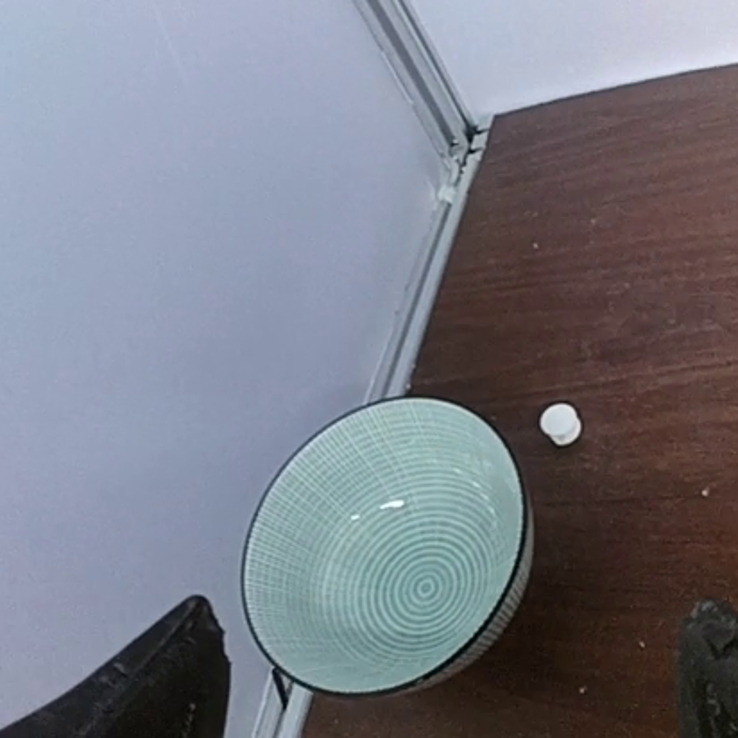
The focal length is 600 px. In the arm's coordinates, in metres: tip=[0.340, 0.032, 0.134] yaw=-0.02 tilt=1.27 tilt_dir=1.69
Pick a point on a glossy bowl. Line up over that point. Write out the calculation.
Glossy bowl: pixel (387, 554)
Spot straight below the gripper: (598, 724)
Error right in the image ≈ -0.071 m
Error up in the image ≈ 0.072 m
Image right, in the arm's axes = (cos(yaw), sin(yaw)) = (cos(-0.02), sin(-0.02)) = (1.000, -0.020)
Image up, in the arm's axes = (-sin(yaw), cos(yaw)) = (0.020, 1.000)
Move = error right × image right + error up × image up = -0.071 × (1.000, -0.020) + 0.072 × (0.020, 1.000) = (-0.070, 0.073) m
Goal = tip + move = (0.340, 0.032) + (-0.070, 0.073) = (0.270, 0.105) m
Distance to move = √((-0.070)² + 0.073²) = 0.101 m
Already lined up (within 0.02 m)? 0.101 ≥ 0.02, so no
